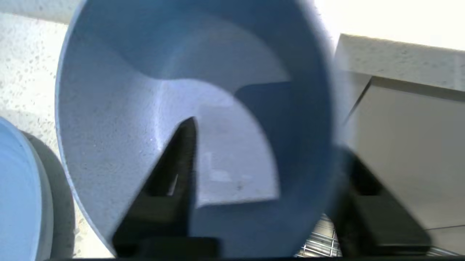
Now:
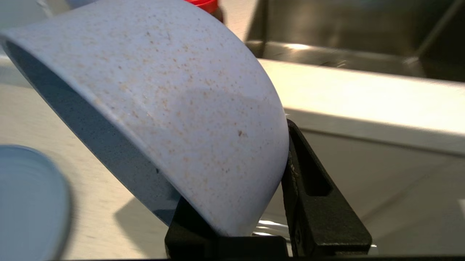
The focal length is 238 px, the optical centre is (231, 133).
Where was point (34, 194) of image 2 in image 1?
out of view
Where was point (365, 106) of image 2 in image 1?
out of view
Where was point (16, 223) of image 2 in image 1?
out of view
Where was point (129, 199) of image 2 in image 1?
hidden
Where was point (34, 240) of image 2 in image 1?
out of view
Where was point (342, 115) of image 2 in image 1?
out of view
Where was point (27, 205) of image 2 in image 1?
out of view
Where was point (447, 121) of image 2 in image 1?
out of view
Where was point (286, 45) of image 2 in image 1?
out of view
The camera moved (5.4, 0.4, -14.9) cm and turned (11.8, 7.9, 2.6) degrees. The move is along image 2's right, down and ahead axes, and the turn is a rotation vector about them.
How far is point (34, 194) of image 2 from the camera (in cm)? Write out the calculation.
In image 1: out of view, so can't triangulate
Estimated depth ≈ 27.0 cm
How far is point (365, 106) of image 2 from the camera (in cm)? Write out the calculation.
In image 1: out of view, so can't triangulate
Estimated depth ≈ 36.5 cm
